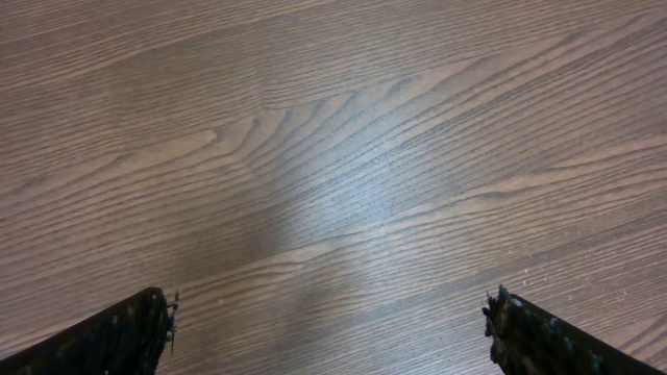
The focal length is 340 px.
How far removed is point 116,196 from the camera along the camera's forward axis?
0.290m

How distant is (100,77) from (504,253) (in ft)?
1.306

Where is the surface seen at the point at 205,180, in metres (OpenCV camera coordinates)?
(-0.113, -0.007, 0.297)

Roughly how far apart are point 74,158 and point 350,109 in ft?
0.806

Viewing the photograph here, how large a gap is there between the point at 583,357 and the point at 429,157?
260 mm

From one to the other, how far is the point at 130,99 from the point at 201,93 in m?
0.062

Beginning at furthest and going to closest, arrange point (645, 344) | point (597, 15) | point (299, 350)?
1. point (597, 15)
2. point (645, 344)
3. point (299, 350)

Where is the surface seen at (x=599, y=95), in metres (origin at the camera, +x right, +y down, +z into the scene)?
(0.262, -0.092, 0.331)

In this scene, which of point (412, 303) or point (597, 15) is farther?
point (597, 15)

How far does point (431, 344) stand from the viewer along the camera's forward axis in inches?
11.66

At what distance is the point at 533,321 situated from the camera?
0.258ft

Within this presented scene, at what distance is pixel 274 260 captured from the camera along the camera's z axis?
294 millimetres

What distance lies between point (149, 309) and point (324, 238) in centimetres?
21.6

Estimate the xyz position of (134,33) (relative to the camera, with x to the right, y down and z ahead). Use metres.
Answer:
(-0.182, -0.141, 0.305)

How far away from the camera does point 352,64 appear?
317 millimetres

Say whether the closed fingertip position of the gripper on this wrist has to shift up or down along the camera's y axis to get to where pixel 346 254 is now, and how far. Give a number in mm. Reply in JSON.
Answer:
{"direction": "down", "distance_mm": 25}

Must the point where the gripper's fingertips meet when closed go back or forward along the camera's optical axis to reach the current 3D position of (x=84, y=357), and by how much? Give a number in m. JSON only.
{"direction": "back", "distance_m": 0.030}

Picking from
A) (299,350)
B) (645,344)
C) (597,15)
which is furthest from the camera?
(597,15)

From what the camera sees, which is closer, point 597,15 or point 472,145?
point 472,145

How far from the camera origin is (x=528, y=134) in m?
0.322

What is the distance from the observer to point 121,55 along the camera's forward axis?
0.302 m

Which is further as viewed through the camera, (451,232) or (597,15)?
(597,15)

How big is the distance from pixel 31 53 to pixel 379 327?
0.391 m

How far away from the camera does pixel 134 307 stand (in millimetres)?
81

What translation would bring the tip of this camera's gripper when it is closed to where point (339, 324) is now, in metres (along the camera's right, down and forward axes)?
(0.005, 0.084, 0.197)

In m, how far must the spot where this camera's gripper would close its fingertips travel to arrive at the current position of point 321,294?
0.207

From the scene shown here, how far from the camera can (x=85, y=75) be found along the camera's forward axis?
0.299m
